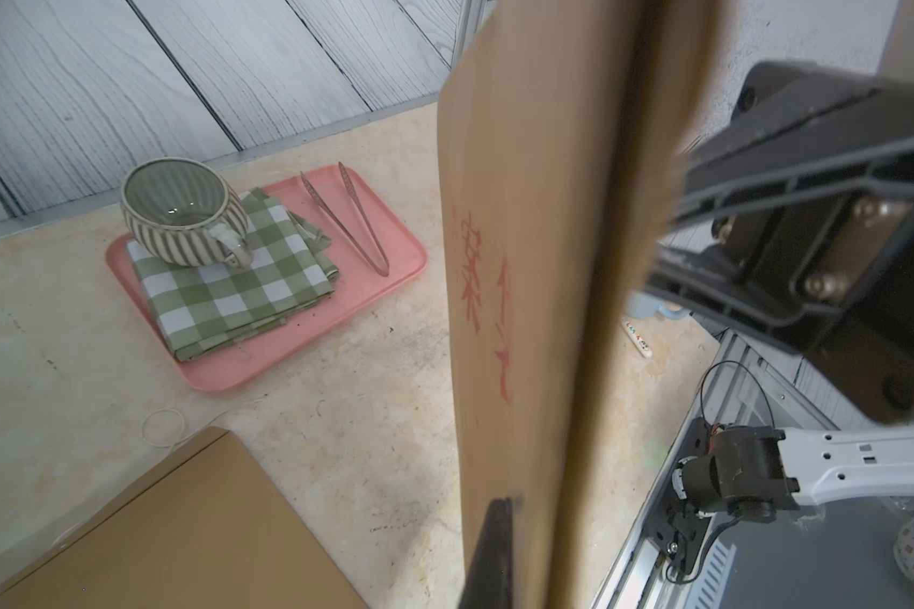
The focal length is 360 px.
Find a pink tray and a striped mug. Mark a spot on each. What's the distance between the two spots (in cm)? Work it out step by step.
Pink tray: pixel (227, 368), depth ≈ 37.9 cm
Striped mug: pixel (184, 214), depth ≈ 39.2 cm
Offset in the image plane ≈ 16.6 cm
Depth offset = 39.2 − 37.9 = 1.3 cm
Total distance = √(offset in the image plane² + depth offset²) = √(16.6² + 1.3²) = 16.7 cm
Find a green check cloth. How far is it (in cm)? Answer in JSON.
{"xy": [216, 305], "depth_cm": 39.3}
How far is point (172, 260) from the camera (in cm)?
37.7
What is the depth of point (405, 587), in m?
0.344
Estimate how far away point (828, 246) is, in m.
0.092
